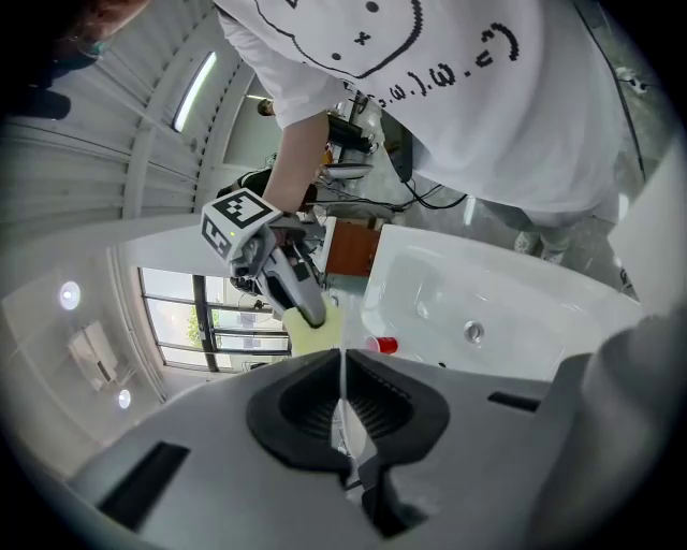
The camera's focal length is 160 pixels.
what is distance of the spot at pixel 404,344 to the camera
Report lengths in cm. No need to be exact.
Roughly 42 cm
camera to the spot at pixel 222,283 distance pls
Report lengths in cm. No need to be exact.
Roughly 356 cm
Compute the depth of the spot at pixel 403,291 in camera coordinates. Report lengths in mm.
Roughly 511 mm
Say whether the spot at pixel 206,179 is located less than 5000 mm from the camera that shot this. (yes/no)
Yes
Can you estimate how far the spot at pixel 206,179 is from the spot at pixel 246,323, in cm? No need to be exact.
Roughly 371 cm
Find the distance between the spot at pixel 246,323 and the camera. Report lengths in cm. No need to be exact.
Roughly 408 cm
